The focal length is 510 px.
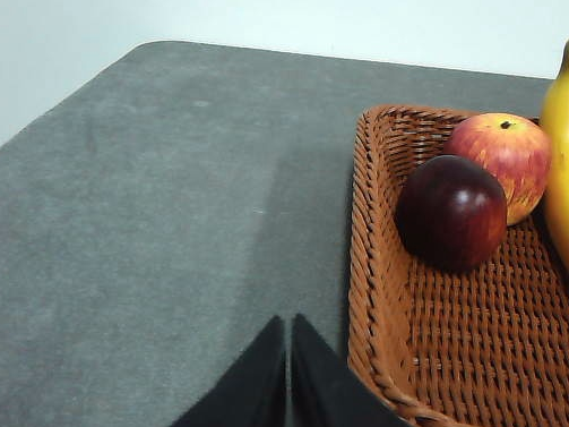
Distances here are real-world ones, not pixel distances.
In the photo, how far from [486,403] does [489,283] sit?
88 millimetres

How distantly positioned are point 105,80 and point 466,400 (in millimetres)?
490

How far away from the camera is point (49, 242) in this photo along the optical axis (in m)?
0.32

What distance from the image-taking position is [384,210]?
306 mm

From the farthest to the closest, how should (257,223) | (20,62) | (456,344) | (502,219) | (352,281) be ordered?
(20,62) > (257,223) > (502,219) > (456,344) > (352,281)

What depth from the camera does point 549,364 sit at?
259mm

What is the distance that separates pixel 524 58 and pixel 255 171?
46.4 centimetres

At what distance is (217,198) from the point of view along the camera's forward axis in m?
0.38

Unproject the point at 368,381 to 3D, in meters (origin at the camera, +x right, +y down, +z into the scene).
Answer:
(0.029, 0.059, 0.181)

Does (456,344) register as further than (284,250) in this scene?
No

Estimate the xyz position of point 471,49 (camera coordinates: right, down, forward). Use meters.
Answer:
(0.246, -0.216, 0.675)

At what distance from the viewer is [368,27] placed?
0.67 metres

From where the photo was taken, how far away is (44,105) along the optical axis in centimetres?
76.9

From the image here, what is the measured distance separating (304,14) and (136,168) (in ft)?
1.24

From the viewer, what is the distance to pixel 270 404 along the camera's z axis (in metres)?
0.09

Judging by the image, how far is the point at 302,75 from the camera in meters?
0.63

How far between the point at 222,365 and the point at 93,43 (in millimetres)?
601

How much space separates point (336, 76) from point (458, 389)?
0.47 meters

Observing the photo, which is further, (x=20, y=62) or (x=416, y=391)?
(x=20, y=62)

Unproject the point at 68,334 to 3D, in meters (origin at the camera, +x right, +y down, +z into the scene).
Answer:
(-0.108, 0.060, 0.259)

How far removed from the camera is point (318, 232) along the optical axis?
1.141 feet

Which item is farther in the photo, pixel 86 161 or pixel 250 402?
pixel 86 161

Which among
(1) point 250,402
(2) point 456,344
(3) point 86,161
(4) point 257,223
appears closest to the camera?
(1) point 250,402
